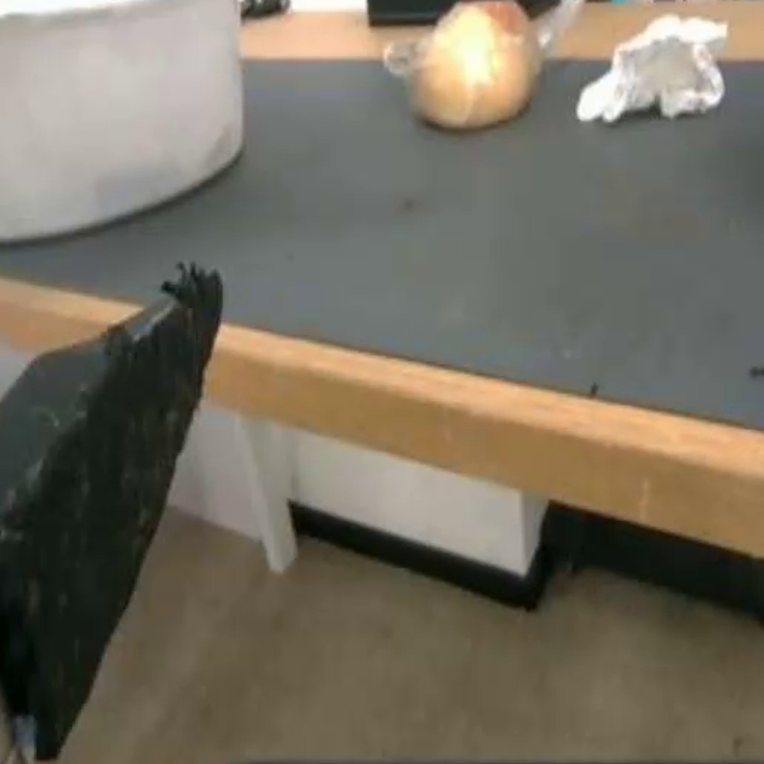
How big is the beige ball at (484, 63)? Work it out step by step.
Physical size ≈ 8.4 cm
Edge pixels: (416, 68), (539, 60)
Size in pixels = sqrt((539 - 416)^2 + (68 - 60)^2) = 123 px
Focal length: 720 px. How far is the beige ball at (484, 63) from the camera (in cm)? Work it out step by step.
Distance = focal length * physical size / size in pixels = 720 * 8.4 / 123 = 49.2 cm
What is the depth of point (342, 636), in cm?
121.8
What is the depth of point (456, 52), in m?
0.470
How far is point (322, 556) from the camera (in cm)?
136.4
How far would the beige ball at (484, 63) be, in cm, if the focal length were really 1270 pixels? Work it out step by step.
Distance = focal length * physical size / size in pixels = 1270 * 8.4 / 123 = 86.7 cm
